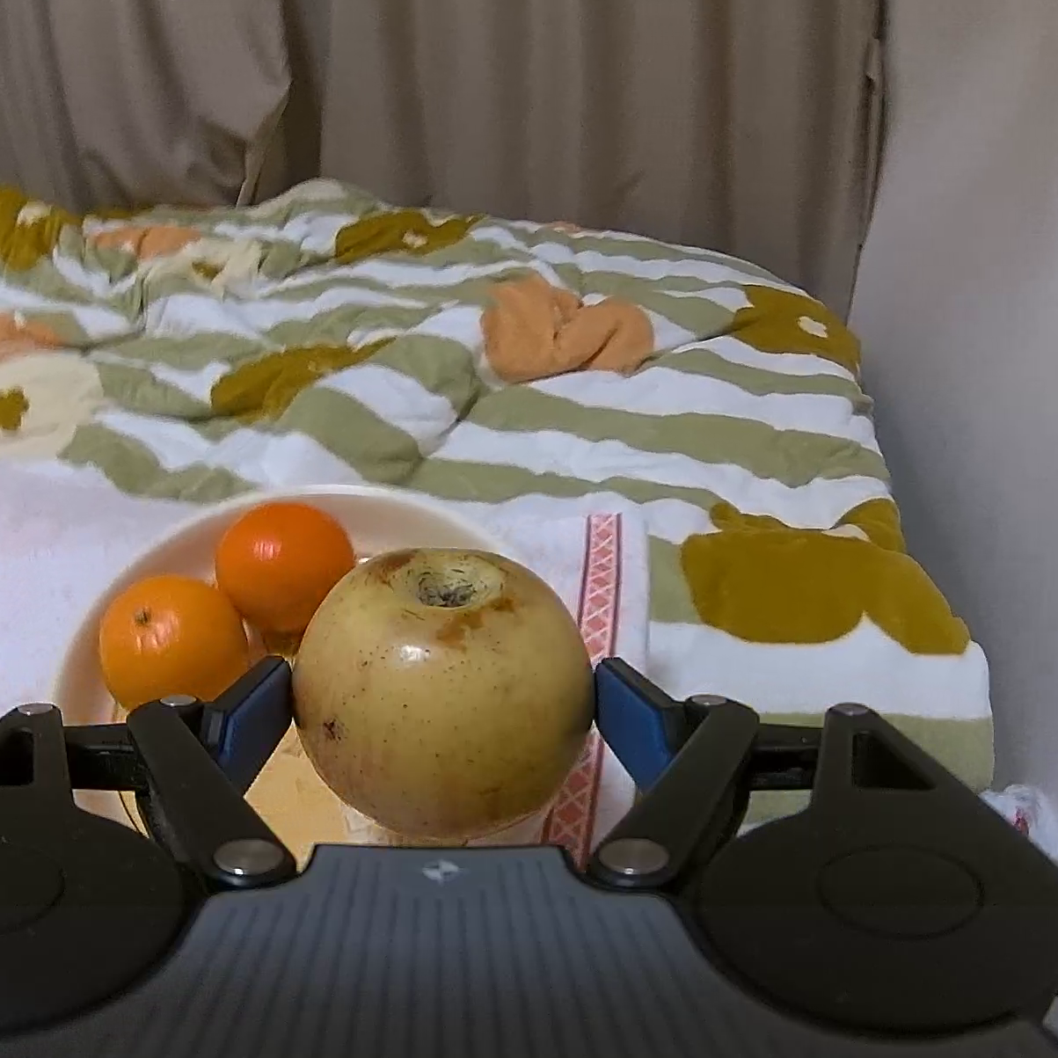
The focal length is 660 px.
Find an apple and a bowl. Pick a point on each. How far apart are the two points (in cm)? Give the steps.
Apple: at (441, 670), depth ~ 11.3 cm
Bowl: at (383, 520), depth ~ 29.0 cm
Difference across the image ~ 3.4 cm
Depth difference = 29.0 - 11.3 = 17.7 cm
Distance = sqrt(difference across the image**2 + depth difference**2) = sqrt(3.4**2 + 17.7**2) = 18.0 cm
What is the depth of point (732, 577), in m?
0.42
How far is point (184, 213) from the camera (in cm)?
121.3
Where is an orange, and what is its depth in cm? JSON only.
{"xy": [172, 635], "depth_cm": 21.5}
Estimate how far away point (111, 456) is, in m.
0.67
